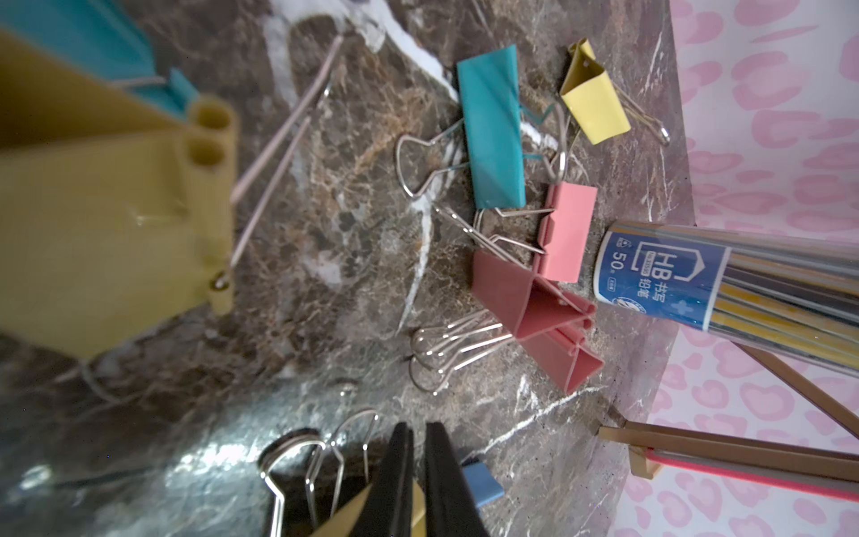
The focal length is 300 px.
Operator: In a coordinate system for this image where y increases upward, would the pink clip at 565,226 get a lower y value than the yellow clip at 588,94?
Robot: yes
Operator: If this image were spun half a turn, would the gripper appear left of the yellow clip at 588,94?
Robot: no
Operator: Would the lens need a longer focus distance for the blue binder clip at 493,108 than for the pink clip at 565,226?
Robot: no
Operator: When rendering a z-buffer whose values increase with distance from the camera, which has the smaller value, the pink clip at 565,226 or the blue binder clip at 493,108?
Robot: the blue binder clip
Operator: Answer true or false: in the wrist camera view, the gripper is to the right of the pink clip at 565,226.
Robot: false
